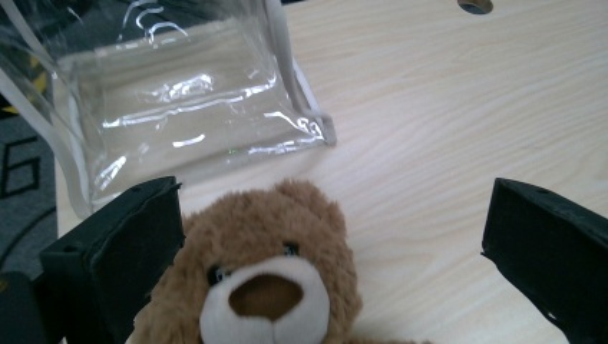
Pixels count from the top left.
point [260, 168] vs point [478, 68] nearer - point [260, 168]
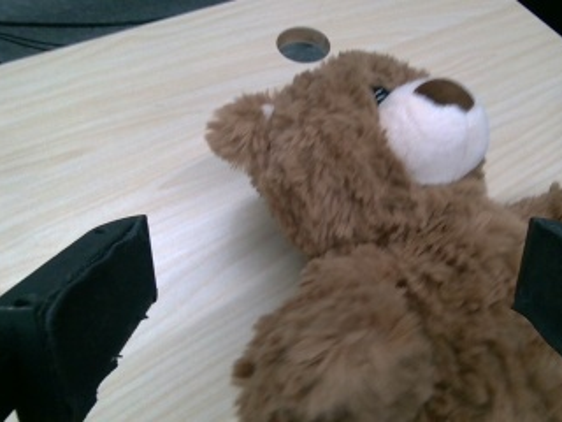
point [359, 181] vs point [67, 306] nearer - point [67, 306]
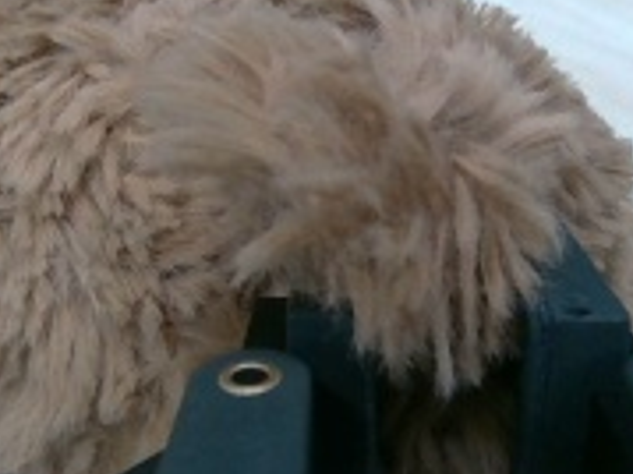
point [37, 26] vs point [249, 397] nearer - point [249, 397]
